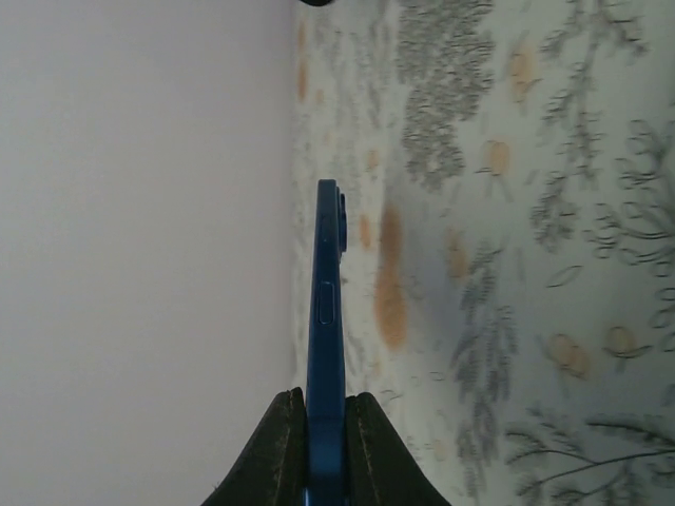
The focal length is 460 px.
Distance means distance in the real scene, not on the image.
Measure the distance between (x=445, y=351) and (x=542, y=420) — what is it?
0.06 m

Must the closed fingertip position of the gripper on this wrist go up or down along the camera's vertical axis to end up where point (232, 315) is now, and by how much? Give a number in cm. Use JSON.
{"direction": "down", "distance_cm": 3.9}

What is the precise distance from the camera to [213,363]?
53.6 cm

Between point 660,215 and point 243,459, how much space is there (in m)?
0.10

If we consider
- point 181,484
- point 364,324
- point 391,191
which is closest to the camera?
point 391,191

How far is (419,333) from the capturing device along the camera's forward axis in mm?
225

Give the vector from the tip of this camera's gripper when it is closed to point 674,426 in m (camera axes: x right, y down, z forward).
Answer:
(0.078, 0.005, 0.010)

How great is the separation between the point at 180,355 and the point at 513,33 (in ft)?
1.58

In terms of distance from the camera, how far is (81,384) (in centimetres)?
49.4

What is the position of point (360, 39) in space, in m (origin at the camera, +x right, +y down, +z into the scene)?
(0.013, -0.131, 0.279)

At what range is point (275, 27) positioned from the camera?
448 millimetres

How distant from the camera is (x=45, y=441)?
0.50m

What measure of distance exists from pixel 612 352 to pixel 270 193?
413mm

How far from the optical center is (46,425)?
1.625ft

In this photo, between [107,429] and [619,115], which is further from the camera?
[107,429]

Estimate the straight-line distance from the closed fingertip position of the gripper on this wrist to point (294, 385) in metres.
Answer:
0.48

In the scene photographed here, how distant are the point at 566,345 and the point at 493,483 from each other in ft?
0.23

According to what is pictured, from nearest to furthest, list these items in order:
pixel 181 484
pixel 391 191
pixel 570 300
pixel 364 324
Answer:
pixel 570 300, pixel 391 191, pixel 364 324, pixel 181 484

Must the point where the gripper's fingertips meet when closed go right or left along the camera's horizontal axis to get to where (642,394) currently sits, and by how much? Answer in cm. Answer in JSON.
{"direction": "right", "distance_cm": 7.6}

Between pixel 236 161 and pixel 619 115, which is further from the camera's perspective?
pixel 236 161

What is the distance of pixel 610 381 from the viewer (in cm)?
12.1

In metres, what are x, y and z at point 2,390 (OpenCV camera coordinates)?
(-0.360, 0.148, 0.469)

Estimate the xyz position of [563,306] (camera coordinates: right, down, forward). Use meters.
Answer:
(0.066, 0.015, 0.135)

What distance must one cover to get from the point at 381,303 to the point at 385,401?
5.9cm

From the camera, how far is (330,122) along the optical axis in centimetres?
35.0

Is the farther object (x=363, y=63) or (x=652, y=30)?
(x=363, y=63)

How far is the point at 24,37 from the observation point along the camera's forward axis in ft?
1.27
